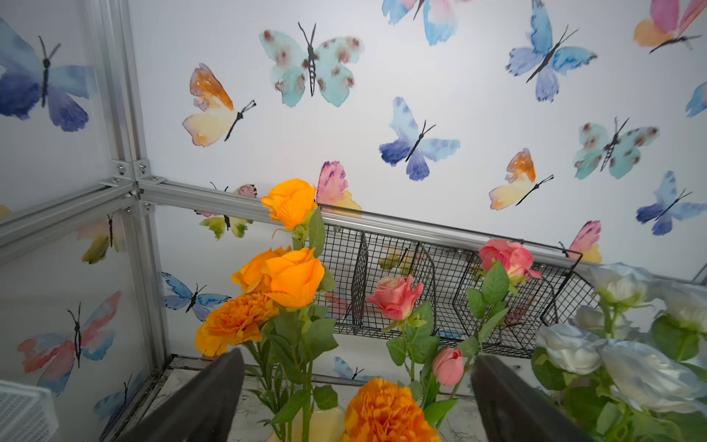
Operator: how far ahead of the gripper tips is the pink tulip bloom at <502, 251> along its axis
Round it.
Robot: around 26 centimeters
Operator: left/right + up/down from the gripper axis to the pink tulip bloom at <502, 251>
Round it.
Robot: right 22 centimeters, down 11 centimeters
